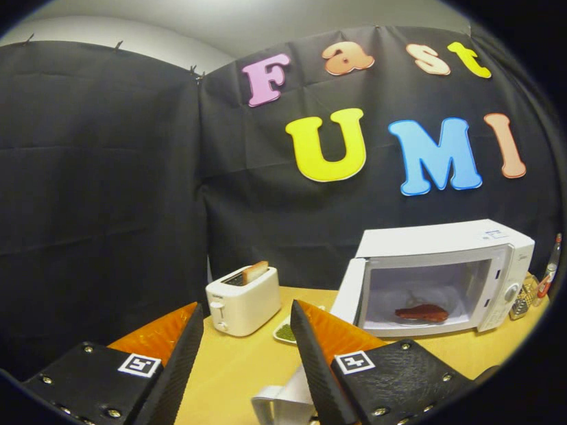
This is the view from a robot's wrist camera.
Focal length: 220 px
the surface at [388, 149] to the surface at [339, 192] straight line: 261 mm.
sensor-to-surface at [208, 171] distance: 954 mm.
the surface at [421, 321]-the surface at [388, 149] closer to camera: The surface at [421, 321].
